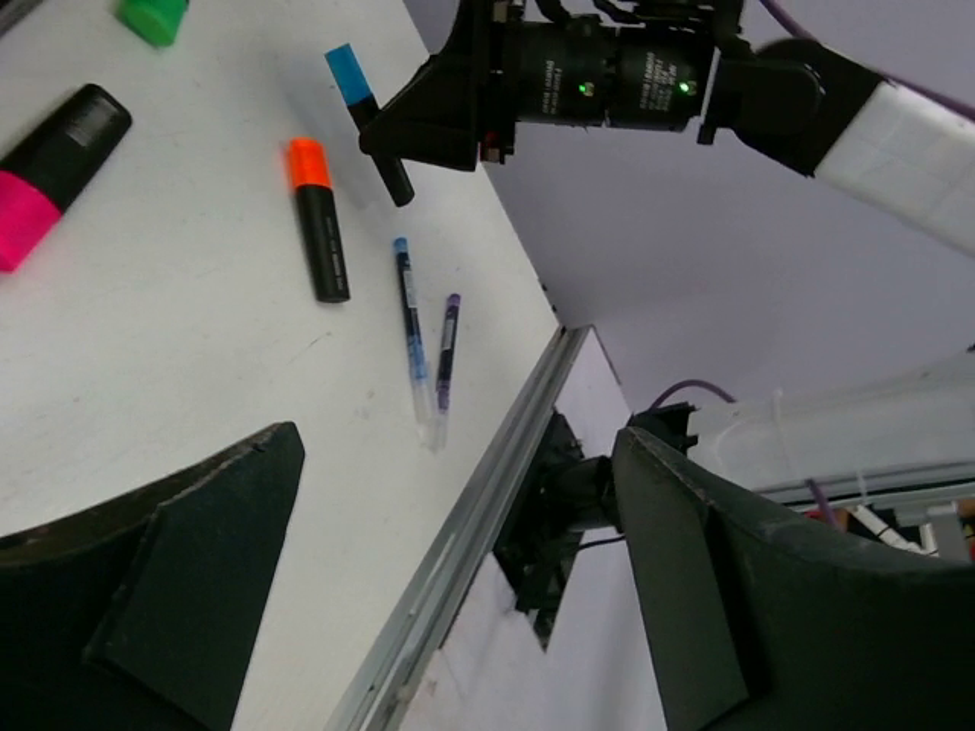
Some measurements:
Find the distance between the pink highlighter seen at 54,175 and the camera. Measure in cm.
24

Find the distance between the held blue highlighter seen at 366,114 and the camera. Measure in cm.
37

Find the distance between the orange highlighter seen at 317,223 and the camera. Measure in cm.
37

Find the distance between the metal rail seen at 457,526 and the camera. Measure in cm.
43

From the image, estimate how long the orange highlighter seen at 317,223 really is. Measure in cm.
11

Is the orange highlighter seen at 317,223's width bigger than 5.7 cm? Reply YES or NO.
NO

